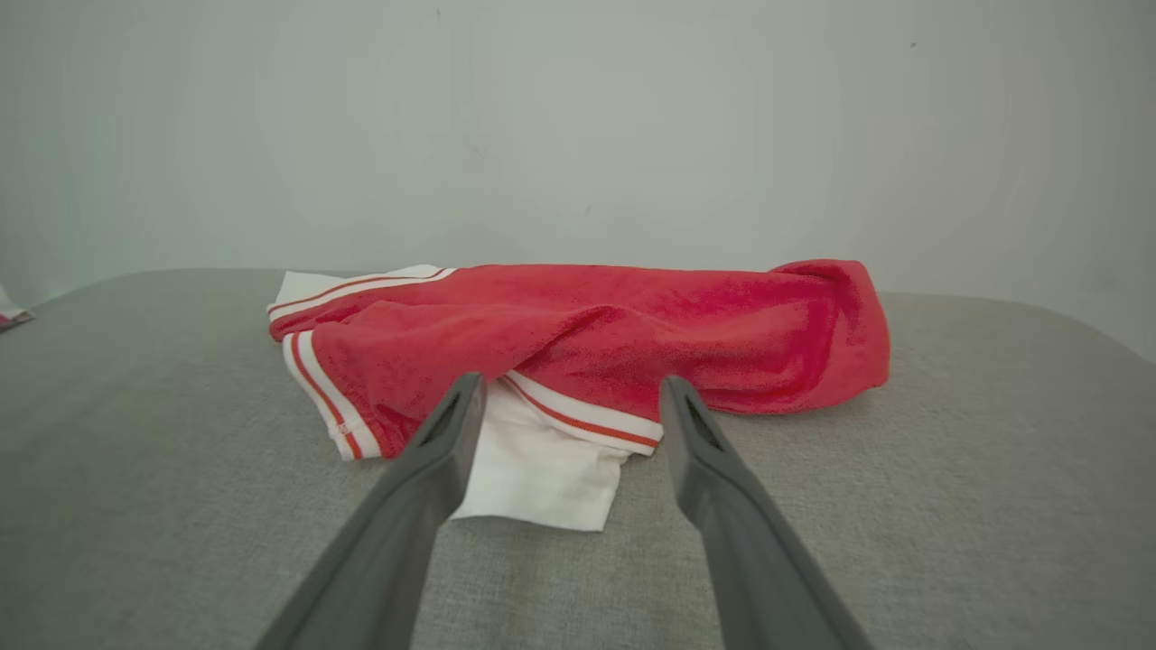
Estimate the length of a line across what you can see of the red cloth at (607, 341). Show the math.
Actual size ≈ 27.3 cm
Endpoints: (325, 373), (882, 311)
Size in the image = sqrt((882 - 325)^2 + (373 - 311)^2) = 560 px
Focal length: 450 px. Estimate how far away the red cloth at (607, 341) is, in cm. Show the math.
Depth = focal length * actual size / size in the image = 450 * 27.3 / 560 = 21.9 cm
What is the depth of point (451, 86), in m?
0.58
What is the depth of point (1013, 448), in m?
0.21
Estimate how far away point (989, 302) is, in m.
0.37
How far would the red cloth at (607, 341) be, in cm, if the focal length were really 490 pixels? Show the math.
Depth = focal length * actual size / size in the image = 490 * 27.3 / 560 = 23.9 cm
